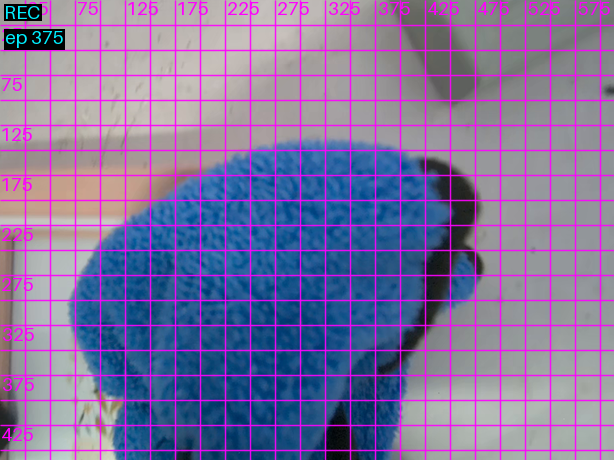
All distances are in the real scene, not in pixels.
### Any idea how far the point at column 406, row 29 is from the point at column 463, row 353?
~0.106 m

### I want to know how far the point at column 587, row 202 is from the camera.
~0.126 m

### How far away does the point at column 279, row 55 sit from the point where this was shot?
~0.126 m

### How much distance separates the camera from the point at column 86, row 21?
~0.126 m

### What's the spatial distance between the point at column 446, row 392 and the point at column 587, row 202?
~0.072 m

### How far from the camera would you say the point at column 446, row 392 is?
~0.129 m

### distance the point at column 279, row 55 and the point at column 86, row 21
~0.088 m

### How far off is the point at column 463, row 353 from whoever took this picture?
~0.128 m

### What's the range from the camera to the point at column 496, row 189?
~0.126 m

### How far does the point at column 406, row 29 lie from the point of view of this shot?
~0.125 m

